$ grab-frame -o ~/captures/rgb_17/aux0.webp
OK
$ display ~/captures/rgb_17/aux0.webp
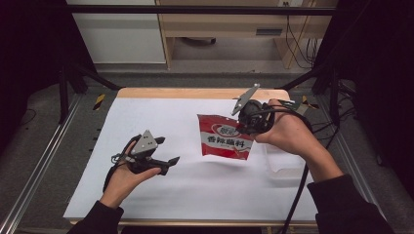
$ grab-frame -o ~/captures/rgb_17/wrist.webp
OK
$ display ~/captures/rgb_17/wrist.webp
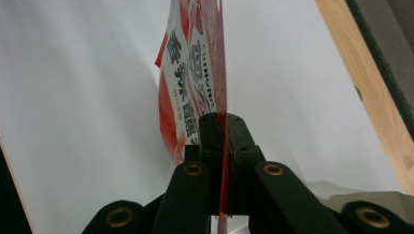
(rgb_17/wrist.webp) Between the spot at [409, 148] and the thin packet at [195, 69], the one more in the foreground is the thin packet at [195, 69].
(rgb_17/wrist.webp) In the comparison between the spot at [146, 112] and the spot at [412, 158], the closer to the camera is the spot at [146, 112].
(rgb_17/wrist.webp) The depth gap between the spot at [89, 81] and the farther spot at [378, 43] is 38 in.
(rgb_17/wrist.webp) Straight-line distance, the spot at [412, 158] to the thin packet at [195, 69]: 19 in.
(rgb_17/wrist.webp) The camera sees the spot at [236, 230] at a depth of 12 in.
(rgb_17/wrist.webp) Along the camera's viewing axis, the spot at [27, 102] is 11 in out.
